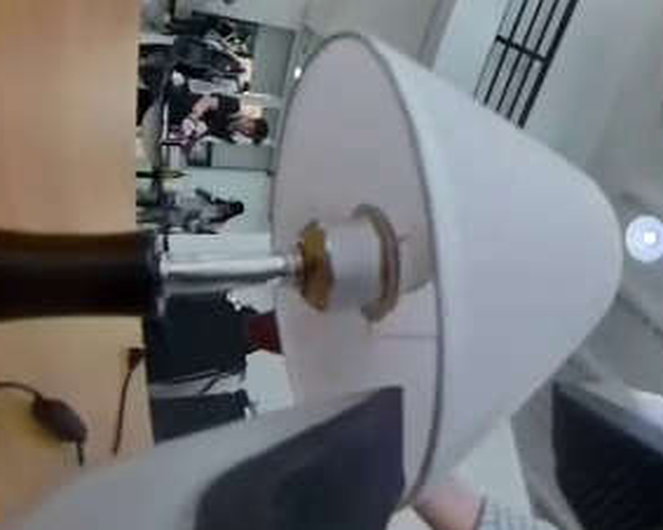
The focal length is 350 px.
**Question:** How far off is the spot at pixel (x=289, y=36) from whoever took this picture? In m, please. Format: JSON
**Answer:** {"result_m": 6.442}

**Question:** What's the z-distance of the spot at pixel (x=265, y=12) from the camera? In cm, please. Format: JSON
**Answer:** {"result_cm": 606.7}

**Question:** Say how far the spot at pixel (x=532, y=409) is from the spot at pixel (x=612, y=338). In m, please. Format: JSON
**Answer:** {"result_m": 1.890}

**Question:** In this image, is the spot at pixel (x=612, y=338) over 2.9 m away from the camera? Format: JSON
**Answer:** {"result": true}

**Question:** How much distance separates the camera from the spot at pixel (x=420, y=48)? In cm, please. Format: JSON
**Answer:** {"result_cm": 274.7}

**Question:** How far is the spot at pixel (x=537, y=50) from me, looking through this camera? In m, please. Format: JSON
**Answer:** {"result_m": 2.495}

